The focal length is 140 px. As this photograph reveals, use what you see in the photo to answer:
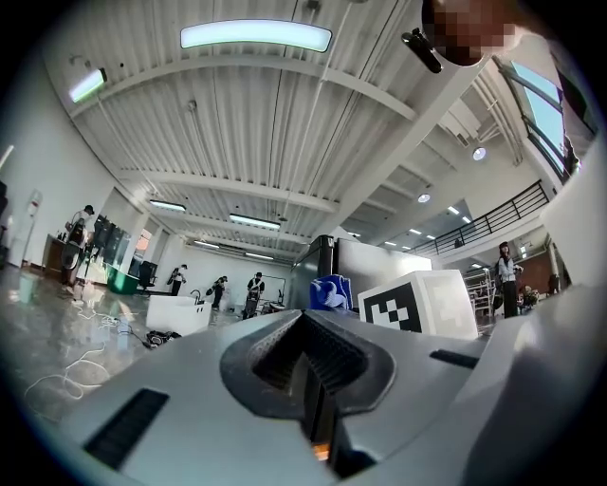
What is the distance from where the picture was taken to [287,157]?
75.05 inches

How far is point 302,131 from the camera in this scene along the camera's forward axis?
1.523m

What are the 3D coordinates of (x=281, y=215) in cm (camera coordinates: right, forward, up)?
(-49.7, 345.5, 60.9)

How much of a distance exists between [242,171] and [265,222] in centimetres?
121.7

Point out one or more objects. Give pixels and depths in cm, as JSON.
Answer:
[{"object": "cloth", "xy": [329, 293], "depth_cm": 21.7}, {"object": "fridge", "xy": [356, 267], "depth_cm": 29.5}]

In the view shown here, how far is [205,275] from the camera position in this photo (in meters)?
4.416

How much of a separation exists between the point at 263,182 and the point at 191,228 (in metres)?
3.914

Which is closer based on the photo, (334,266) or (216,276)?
(334,266)

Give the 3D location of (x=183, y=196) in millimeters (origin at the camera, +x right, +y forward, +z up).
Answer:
(-2959, 2920, 1101)

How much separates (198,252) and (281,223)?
3.559 m

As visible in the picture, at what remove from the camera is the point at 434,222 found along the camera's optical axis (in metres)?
4.177

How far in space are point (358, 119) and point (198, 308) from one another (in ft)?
13.712

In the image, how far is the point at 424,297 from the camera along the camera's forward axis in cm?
8.5

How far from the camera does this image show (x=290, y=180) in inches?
92.50

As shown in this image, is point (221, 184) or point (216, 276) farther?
point (216, 276)

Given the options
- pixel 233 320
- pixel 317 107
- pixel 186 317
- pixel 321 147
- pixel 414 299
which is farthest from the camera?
pixel 233 320

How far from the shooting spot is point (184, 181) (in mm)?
2215

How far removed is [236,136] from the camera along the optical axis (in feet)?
5.258
